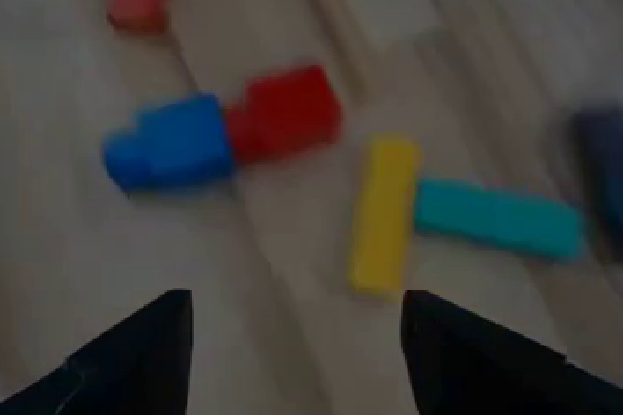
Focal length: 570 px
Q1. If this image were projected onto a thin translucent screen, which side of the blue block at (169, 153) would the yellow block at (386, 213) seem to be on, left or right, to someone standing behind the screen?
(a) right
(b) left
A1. b

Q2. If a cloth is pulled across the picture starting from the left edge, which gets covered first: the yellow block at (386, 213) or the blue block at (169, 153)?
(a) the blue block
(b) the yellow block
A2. a

